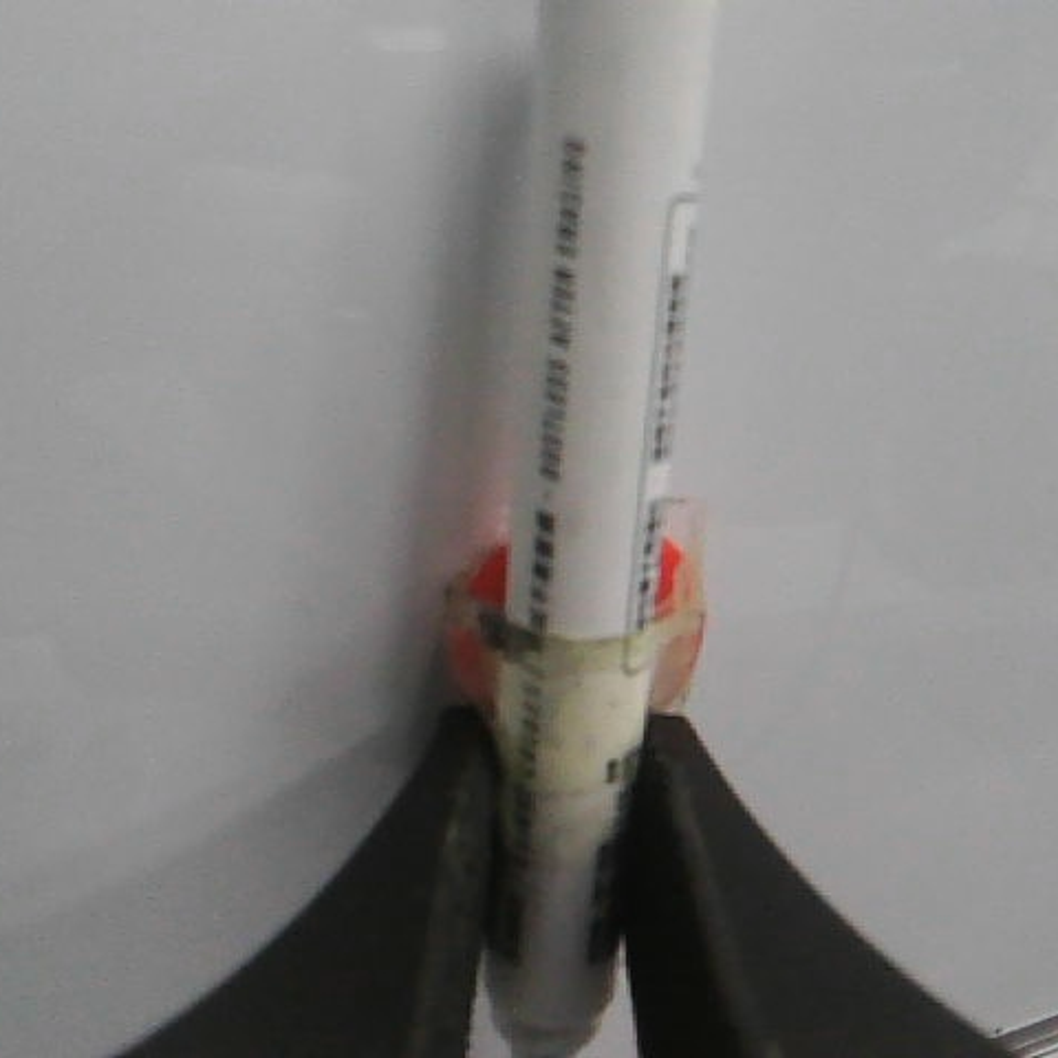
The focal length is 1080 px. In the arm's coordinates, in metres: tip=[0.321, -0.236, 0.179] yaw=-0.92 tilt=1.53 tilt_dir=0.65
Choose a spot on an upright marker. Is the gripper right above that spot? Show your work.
Upright marker: pixel (600, 400)
Spot straight below the gripper: (563, 793)
Error right in the image: about -0.001 m
Error up in the image: about -0.010 m (as if seen from straight overhead; perspective puts the point's pixel above the landing spot)
Image right, in the arm's axes = (cos(yaw), sin(yaw)) = (cos(-0.92), sin(-0.92)) = (0.606, -0.796)
Image up, in the arm's axes = (-sin(yaw), cos(yaw)) = (0.796, 0.606)
Move = error right * image right + error up * image up = -0.001 * (0.606, -0.796) + (-0.010) * (0.796, 0.606) = (-0.009, -0.005) m
New position = tip + move = (0.321, -0.236) + (-0.009, -0.005) = (0.312, -0.241) m
Length of the move = sqrt((-0.009)^2 + (-0.005)^2) = 0.010 m
Lined up (within 0.02 m)? 0.010 < 0.02, so yes
